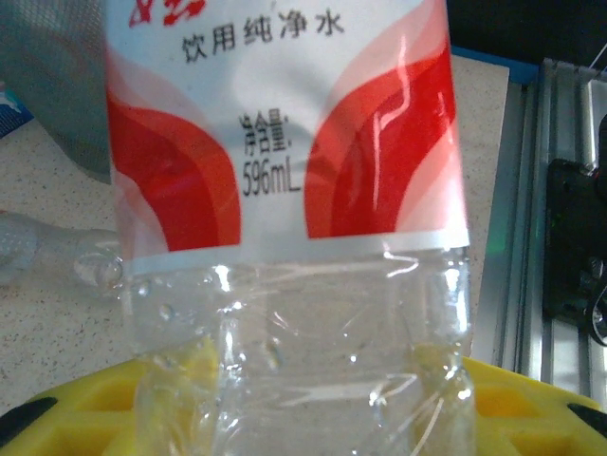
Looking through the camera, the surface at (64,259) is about 0.287 metres away.
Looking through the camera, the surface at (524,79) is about 0.549 metres away.
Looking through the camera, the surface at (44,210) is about 0.376 metres away.
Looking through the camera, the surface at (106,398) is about 0.070 metres away.
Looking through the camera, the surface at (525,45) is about 0.540 metres away.
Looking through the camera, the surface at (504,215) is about 0.385 metres away.
